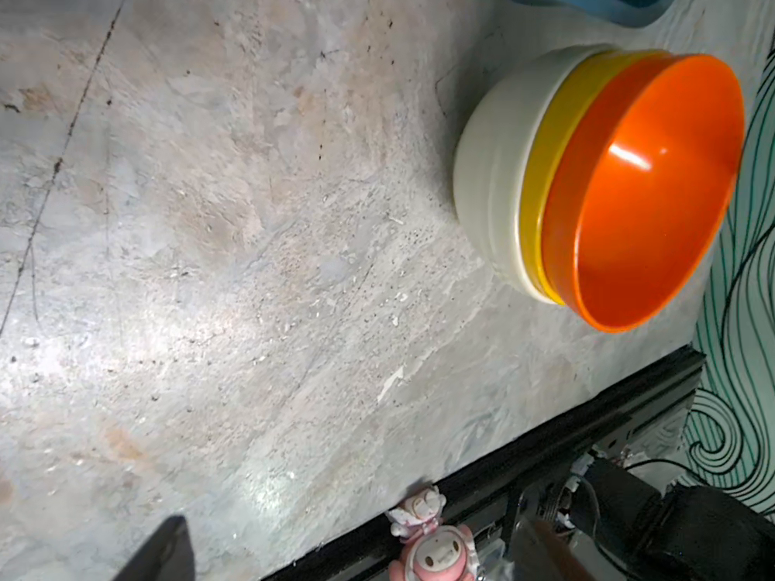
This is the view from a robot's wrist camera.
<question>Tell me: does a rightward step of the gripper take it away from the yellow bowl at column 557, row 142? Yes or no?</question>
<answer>No.</answer>
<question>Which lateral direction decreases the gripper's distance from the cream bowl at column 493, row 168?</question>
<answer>right</answer>
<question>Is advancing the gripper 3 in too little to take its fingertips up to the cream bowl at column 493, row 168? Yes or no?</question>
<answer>Yes.</answer>
